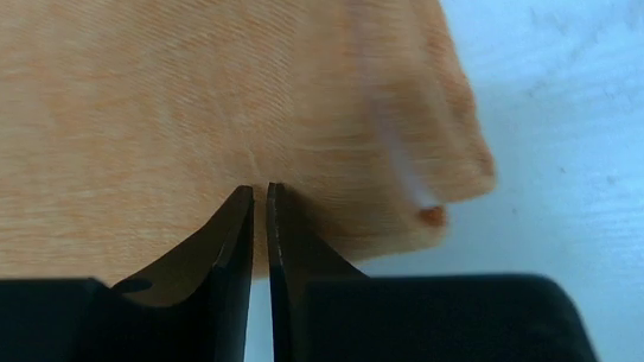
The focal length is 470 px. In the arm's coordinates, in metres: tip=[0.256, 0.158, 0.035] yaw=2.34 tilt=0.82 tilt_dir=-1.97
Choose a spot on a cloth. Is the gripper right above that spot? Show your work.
Cloth: pixel (141, 30)
Going straight down, the gripper lands at: (270, 188)
Gap right in the picture ≈ -0.043 m
Gap up in the picture ≈ 0.053 m
Picture right, in the arm's axes = (cos(yaw), sin(yaw)) = (cos(2.34), sin(2.34)) = (-0.696, 0.718)
Picture up, in the arm's axes = (-sin(yaw), cos(yaw)) = (-0.718, -0.696)
Move = gap right × picture right + gap up × picture up = -0.043 × (-0.696, 0.718) + 0.053 × (-0.718, -0.696) = (-0.008, -0.068) m
New position = tip + move = (0.256, 0.158) + (-0.008, -0.068) = (0.248, 0.090) m
Length of the move = √((-0.008)² + (-0.068)²) = 0.068 m
Lined up (within 0.02 m)? 0.068 ≥ 0.02, so no
